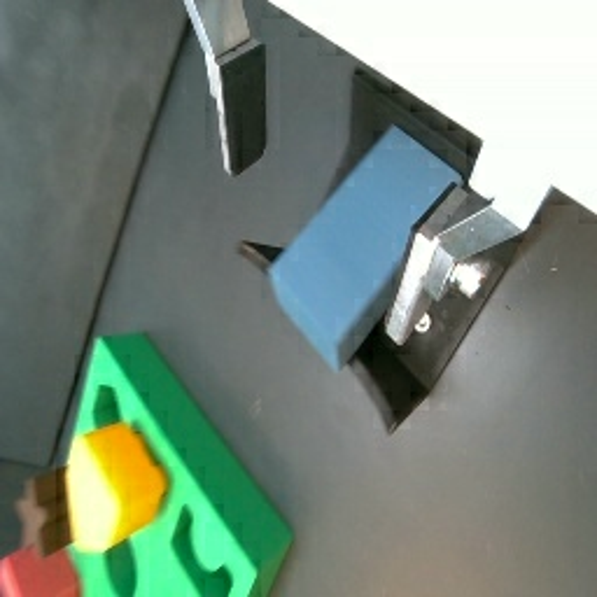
farther from viewpoint pixel (243, 346) vs pixel (551, 418) ... Pixel (243, 346)
pixel (577, 322) distance to camera ... 0.195 metres
foreground pick, pixel (26, 281) vs pixel (241, 469) ... Pixel (241, 469)
farther item, pixel (462, 271) vs pixel (71, 525) ... Pixel (71, 525)
